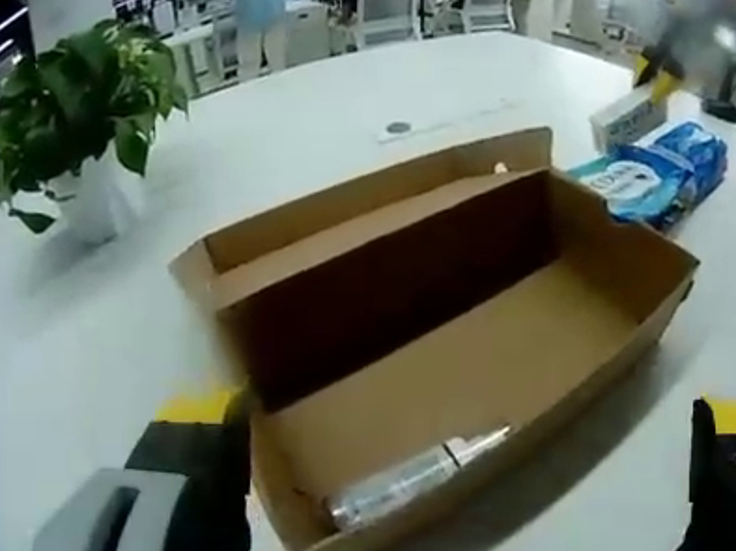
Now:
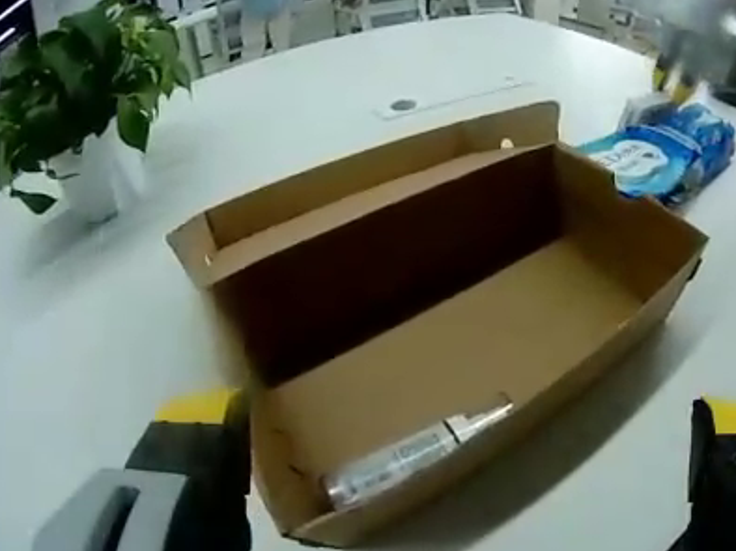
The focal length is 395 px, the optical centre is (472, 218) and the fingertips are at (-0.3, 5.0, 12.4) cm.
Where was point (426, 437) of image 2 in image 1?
[427, 459]
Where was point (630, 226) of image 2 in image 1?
[623, 250]
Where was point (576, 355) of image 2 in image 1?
[573, 379]
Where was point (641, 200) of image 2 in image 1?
[634, 225]
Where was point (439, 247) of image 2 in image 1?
[437, 273]
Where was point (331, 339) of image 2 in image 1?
[332, 363]
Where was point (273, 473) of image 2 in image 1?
[277, 494]
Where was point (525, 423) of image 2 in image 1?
[523, 445]
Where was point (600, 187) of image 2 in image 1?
[593, 212]
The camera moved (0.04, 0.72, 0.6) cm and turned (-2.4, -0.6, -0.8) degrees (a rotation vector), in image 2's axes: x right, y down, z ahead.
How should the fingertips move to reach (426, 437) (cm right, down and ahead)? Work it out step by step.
Match in image 1: (427, 459)
Lens distortion: too large to triangulate
Estimated depth ~ 19.4 cm
Right of the camera ~ -2.5 cm
Down from the camera ~ 12.1 cm
From the fingertips = (right, down, depth) - fingertips = (-2.5, 12.1, 19.4) - (-0.3, 5.0, 12.4) = (-2.2, 7.1, 7.0) cm
Would closing now pinch that exact spot? no
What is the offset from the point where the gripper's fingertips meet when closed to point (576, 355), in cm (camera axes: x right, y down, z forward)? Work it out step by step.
Match in image 1: (573, 379)
Lens distortion: too large to triangulate
Estimated depth ~ 26.5 cm
Right of the camera ~ 7.4 cm
Down from the camera ~ 9.9 cm
From the fingertips = (right, down, depth) - fingertips = (7.4, 9.9, 26.5) - (-0.3, 5.0, 12.4) = (7.7, 4.9, 14.1) cm
Would closing now pinch that exact spot? no
